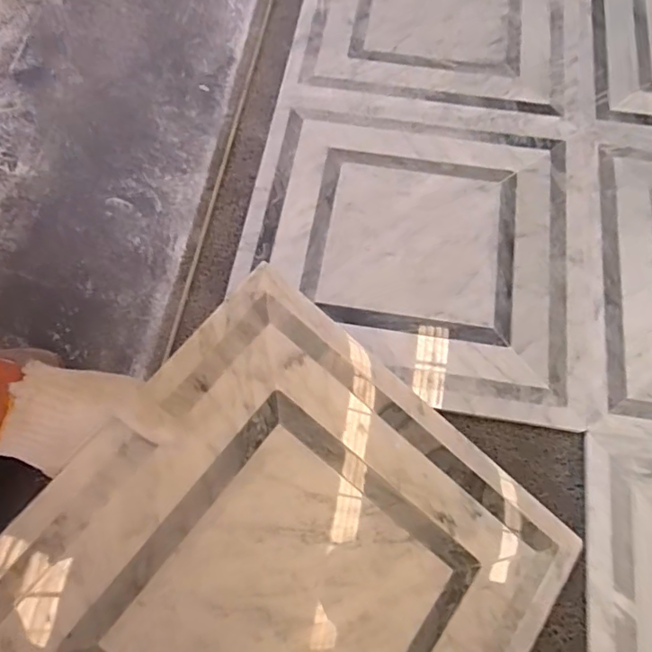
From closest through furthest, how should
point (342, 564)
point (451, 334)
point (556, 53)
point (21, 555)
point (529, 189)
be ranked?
1. point (21, 555)
2. point (342, 564)
3. point (451, 334)
4. point (529, 189)
5. point (556, 53)

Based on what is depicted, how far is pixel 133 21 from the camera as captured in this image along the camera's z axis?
811mm

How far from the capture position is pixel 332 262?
607mm

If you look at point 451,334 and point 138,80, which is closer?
point 451,334

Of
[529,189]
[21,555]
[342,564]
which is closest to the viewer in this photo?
[21,555]

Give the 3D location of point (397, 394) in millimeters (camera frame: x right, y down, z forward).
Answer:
(66, 63, 471)

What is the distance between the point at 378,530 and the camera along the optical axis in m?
0.44

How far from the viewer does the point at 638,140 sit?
679mm

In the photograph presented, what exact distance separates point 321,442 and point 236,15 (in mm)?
696

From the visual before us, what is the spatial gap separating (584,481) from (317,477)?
28.2cm

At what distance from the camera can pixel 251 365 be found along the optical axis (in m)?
0.44

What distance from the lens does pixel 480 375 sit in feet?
1.81

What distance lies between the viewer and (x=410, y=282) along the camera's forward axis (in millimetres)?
599

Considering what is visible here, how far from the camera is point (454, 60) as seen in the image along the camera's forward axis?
750 mm

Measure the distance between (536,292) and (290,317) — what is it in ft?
0.99

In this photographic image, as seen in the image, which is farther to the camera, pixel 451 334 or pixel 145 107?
pixel 145 107

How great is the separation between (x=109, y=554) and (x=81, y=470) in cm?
6.4

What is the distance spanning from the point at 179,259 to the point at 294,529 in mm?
362

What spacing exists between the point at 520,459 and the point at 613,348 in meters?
0.17

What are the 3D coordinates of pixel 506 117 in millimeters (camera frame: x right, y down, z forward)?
(242, -277, 700)

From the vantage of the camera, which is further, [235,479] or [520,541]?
[520,541]

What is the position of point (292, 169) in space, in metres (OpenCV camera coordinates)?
(-0.041, -0.195, 0.663)

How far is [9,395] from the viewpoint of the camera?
34.4 cm
